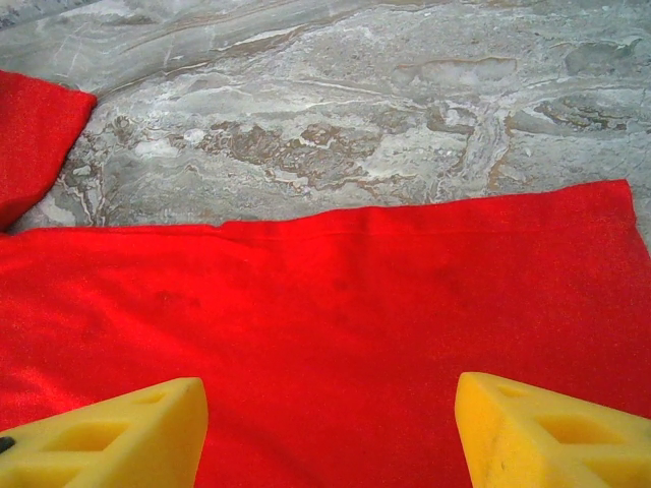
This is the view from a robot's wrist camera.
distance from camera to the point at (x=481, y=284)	17.5 cm
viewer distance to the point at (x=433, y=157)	21.1 cm
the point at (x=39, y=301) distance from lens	24.4 cm
